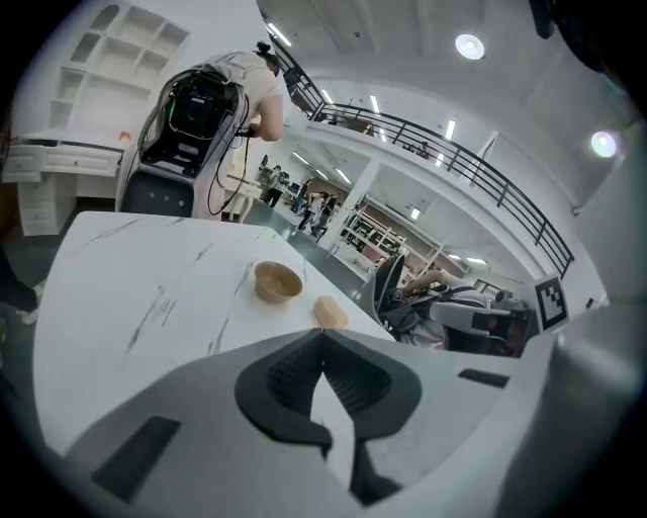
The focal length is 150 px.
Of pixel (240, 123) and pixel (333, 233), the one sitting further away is pixel (333, 233).
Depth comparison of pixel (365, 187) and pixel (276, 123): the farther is pixel (365, 187).
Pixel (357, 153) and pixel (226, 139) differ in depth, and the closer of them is pixel (226, 139).
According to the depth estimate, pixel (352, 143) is 3.26 meters from the camera.
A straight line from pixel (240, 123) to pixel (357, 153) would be 3.72 meters long.
